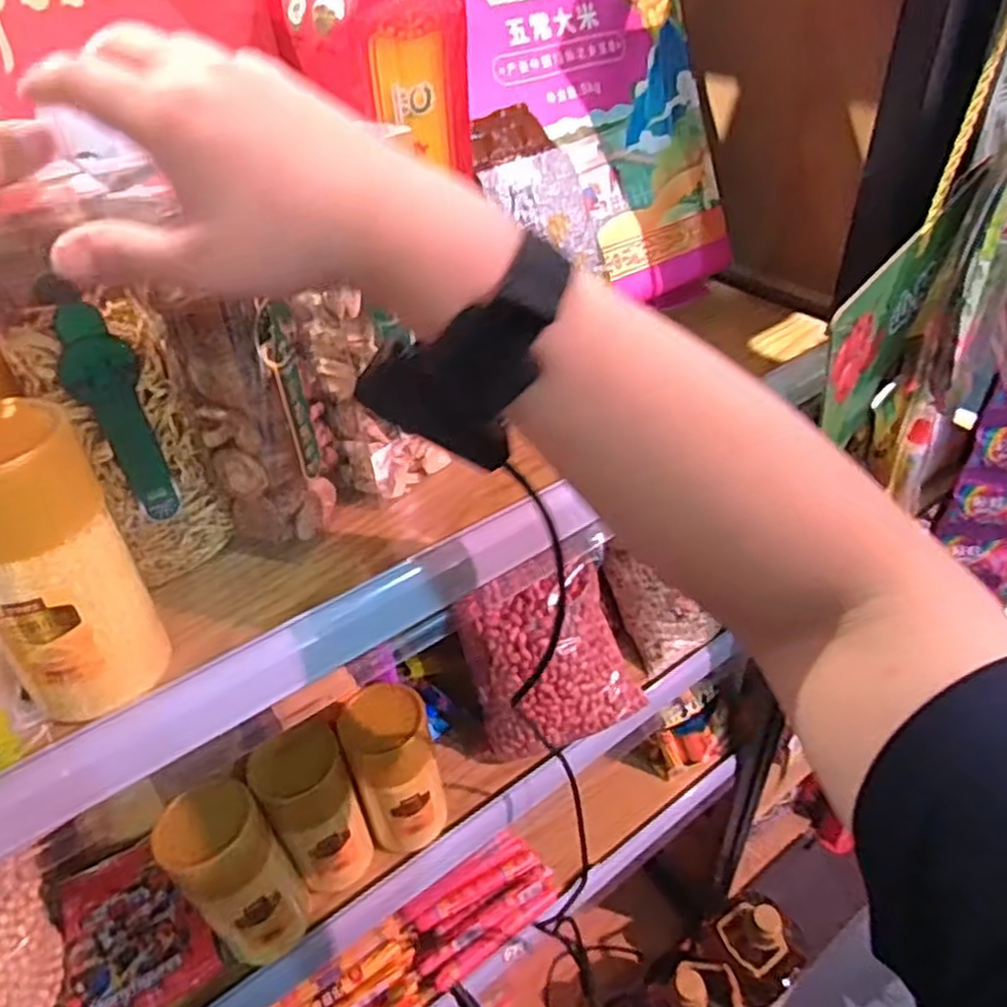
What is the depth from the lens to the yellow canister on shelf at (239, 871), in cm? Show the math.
Edges: (185, 792), (280, 958)
Actual size across the view ≈ 13.1 cm
Size in pixels = √((280 − 185)² + (958 − 792)²) = 191 px
Focal length ≈ 740 px
Depth = focal length × actual size / size in pixels = 740 × 13.1 / 191 = 50.8 cm
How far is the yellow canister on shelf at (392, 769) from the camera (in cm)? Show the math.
Edges: (372, 684), (413, 852)
Actual size across the view ≈ 13.4 cm
Size in pixels = √((413 − 372)² + (852 − 684)²) = 173 px
Depth = focal length × actual size / size in pixels = 740 × 13.4 / 173 = 57.3 cm
